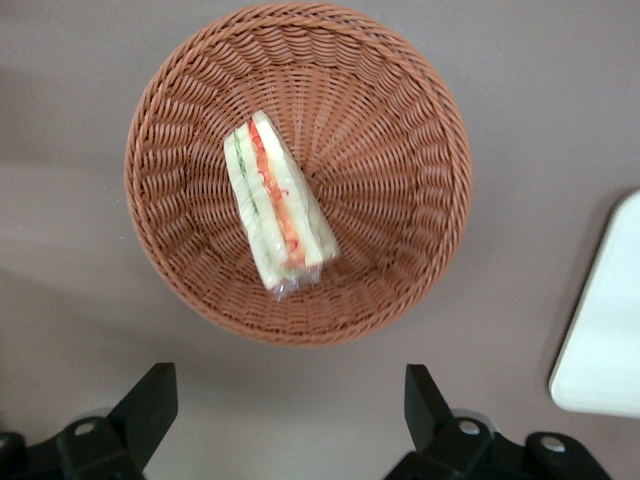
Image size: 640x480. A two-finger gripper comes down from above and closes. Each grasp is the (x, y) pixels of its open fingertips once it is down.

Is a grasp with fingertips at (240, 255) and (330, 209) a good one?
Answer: Yes

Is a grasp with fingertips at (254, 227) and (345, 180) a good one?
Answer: No

